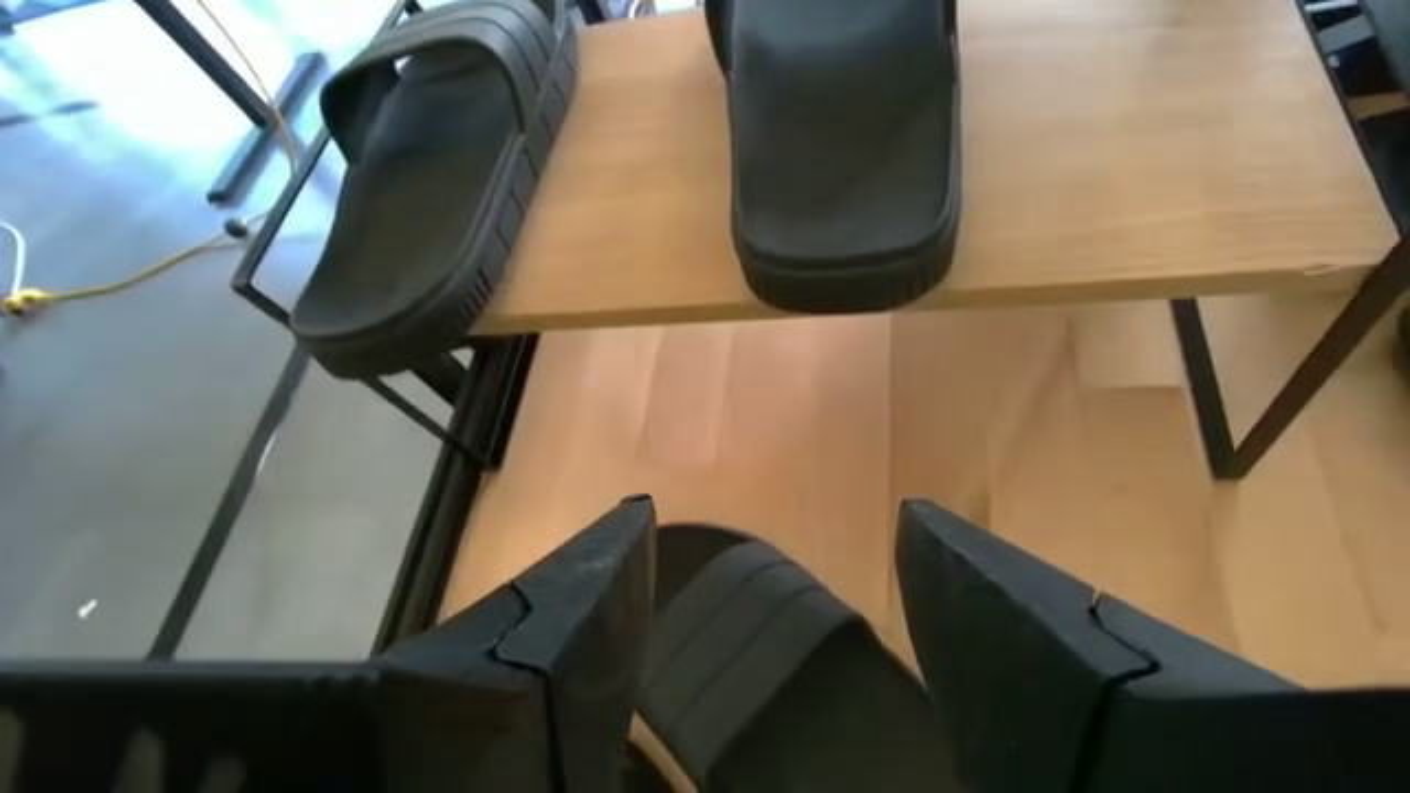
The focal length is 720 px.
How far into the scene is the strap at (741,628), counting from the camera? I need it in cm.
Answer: About 29.4 cm.
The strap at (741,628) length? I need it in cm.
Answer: About 9.1 cm.
